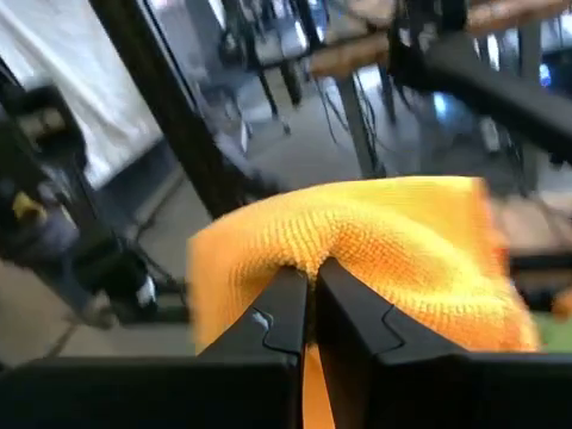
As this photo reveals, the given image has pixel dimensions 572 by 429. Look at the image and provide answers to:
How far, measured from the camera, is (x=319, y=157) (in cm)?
227.2

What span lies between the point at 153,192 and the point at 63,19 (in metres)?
1.356

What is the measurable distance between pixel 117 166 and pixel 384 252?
288.0 cm

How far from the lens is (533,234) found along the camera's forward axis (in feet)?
1.560

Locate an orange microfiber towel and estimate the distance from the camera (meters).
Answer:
(377, 246), 0.107 meters

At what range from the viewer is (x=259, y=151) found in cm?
262.9

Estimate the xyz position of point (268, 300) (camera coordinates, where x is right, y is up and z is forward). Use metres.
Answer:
(-0.003, -0.017, 0.077)

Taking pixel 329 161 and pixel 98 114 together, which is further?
pixel 98 114

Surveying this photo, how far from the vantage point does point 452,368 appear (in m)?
0.041

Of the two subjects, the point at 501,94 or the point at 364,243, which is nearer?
the point at 364,243

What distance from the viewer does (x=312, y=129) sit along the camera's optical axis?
2.582 meters

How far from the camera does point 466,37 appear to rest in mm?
436

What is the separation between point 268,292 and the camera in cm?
8.1

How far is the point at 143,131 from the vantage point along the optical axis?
116.25 inches

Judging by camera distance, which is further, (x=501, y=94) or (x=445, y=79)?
(x=445, y=79)

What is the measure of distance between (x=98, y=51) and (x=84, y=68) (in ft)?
0.594

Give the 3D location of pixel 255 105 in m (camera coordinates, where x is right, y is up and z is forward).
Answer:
(-0.216, 0.771, 2.741)

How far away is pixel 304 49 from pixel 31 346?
7.182 ft
